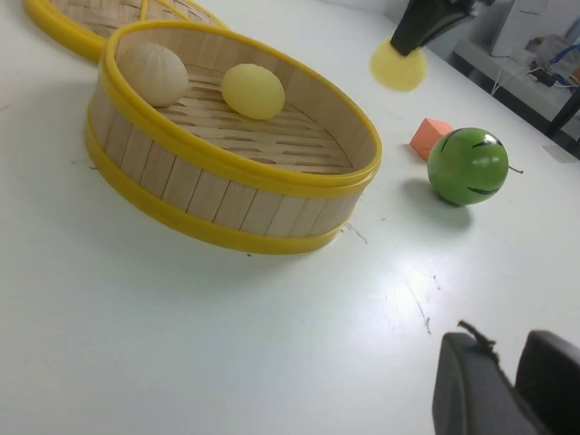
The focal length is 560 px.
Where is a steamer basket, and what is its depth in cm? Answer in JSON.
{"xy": [251, 183], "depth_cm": 35.4}
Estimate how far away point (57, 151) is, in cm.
38.8
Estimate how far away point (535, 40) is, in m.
1.54
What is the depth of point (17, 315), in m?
0.28
